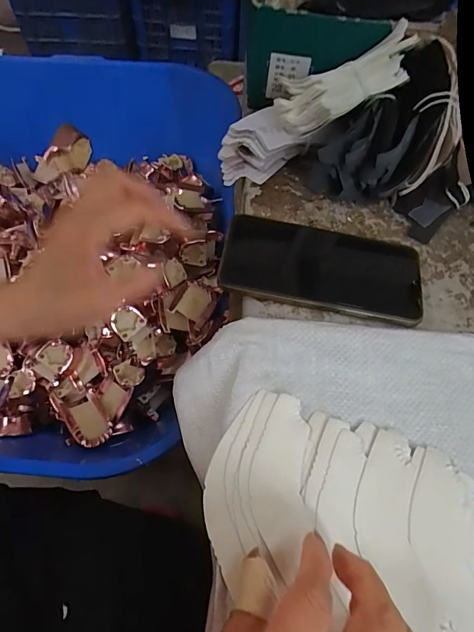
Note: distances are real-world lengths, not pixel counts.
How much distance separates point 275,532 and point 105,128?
2.673ft

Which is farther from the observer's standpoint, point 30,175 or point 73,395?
point 30,175

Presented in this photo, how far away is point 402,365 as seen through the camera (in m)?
0.29

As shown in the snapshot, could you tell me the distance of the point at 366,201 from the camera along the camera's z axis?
37.6 cm

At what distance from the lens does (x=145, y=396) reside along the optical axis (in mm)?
419

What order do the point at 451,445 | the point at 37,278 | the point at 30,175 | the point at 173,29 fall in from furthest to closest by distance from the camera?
the point at 173,29 → the point at 30,175 → the point at 451,445 → the point at 37,278

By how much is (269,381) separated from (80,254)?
0.493ft

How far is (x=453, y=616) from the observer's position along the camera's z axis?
20.8 cm

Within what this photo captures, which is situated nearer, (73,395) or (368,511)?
(368,511)

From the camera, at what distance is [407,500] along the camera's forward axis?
24.0cm

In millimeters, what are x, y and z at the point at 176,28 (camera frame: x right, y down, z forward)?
(-256, -1224, 1651)

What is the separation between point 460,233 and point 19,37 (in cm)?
209.9

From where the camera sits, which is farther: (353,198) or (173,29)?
(173,29)

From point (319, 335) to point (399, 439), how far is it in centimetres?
8.8

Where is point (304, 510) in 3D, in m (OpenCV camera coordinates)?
(0.040, 0.116, 0.232)

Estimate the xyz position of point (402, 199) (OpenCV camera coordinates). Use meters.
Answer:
(0.153, -0.108, 0.361)

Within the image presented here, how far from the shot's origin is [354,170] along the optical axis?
34.6cm

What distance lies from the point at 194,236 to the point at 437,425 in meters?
0.28

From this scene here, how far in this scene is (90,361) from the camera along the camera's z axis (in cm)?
41.3

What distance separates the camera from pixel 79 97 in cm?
69.5

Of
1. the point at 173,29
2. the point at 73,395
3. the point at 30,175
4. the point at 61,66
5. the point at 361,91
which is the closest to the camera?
the point at 361,91

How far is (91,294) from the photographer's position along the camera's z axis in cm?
24.4

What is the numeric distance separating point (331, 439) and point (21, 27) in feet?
6.77
